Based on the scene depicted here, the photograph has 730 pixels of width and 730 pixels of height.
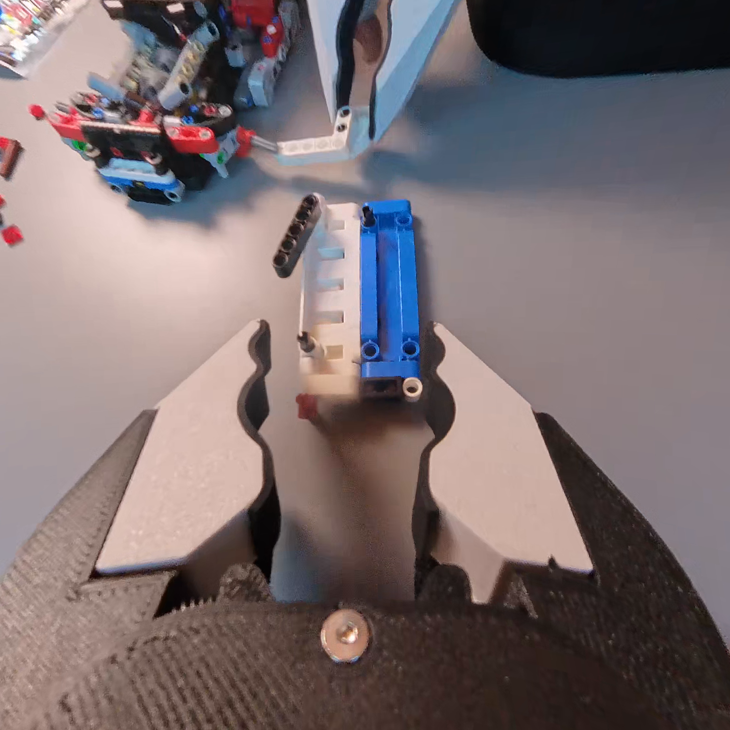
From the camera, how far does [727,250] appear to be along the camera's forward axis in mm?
181

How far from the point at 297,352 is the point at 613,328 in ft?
0.437

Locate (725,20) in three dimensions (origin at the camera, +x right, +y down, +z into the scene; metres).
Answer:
(0.178, -0.172, 0.206)

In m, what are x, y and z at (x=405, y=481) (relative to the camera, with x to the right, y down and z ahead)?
(0.015, 0.044, 0.153)

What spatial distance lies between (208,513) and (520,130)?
231 millimetres

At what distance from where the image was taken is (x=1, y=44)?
0.798 ft

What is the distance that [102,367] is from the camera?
0.173 m

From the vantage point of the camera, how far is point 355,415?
0.162 meters

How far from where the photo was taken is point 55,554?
6.1 cm

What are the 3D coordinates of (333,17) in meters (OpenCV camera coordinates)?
(-0.014, -0.145, 0.164)

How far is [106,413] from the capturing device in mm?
166

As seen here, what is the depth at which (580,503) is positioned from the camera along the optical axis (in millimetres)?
74

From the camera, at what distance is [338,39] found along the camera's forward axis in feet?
0.552

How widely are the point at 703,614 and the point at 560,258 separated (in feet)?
0.511

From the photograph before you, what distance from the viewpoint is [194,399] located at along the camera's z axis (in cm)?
9.3

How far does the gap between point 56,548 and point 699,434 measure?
0.647 ft
